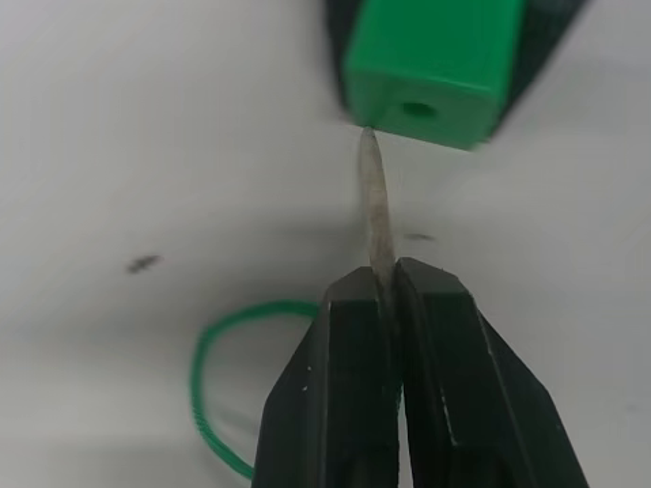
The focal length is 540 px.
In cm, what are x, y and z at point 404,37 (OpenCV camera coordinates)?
(1.4, -3.7, 9.3)

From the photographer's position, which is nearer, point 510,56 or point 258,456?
point 258,456

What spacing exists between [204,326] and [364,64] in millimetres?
65

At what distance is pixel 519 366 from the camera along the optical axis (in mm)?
66

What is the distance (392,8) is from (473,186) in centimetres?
4.4

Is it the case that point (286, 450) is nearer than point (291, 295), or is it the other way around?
point (286, 450)

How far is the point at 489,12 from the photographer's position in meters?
0.091

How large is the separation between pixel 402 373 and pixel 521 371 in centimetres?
1.7

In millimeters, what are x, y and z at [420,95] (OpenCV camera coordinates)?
(18, -28, 99)

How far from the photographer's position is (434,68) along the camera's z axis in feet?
0.303

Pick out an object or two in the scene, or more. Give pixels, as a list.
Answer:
- green lace (195,384)

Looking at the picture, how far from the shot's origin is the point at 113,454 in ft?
0.380

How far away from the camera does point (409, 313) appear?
7.7 centimetres

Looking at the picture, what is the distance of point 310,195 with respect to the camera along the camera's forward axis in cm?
12.2

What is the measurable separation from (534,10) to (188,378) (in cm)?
10.1

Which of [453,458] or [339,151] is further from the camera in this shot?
[339,151]

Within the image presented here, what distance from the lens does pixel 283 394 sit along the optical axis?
6.9 cm

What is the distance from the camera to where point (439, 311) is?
0.072 m
